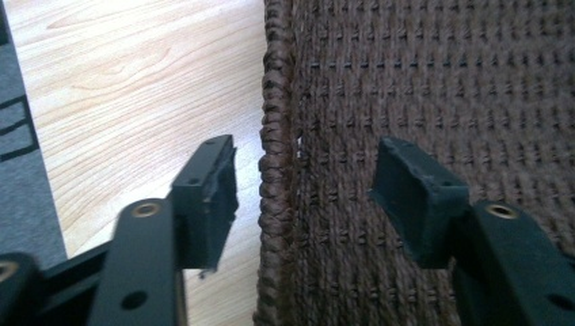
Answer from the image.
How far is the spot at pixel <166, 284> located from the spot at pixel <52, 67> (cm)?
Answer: They're about 24.9 centimeters apart.
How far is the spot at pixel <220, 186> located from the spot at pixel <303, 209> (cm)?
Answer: They're about 11.1 centimeters apart.
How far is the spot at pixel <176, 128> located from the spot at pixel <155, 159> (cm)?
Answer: They're about 2.6 centimeters apart.
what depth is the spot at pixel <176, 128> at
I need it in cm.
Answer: Depth: 20.8 centimeters.
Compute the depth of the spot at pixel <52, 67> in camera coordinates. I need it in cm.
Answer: Close to 22.2 centimeters.
